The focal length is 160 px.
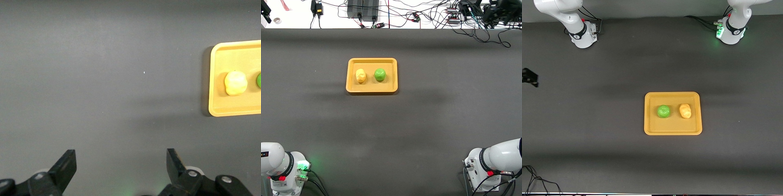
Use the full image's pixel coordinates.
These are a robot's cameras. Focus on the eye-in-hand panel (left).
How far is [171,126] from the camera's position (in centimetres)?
63.2

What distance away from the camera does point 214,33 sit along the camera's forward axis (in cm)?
54.9

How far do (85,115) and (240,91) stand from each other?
57.8cm

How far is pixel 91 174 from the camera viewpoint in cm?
68.5

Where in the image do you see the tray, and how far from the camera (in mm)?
(218,110), 608 mm

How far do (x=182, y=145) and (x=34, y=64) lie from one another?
0.652m

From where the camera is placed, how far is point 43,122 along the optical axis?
62.6cm

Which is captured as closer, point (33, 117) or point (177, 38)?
point (177, 38)

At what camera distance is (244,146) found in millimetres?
655

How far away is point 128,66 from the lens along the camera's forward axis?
0.575 metres

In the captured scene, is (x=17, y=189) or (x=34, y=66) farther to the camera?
(x=34, y=66)

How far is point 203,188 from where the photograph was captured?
0.324ft

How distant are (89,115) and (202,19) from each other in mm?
537

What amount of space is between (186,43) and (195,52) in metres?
0.049

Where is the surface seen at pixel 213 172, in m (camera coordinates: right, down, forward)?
(0.356, 0.315, 0.683)

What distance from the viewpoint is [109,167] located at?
0.675 m

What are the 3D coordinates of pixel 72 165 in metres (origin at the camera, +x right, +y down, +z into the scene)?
(-0.054, 0.060, 0.142)

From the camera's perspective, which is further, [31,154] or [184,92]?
[31,154]
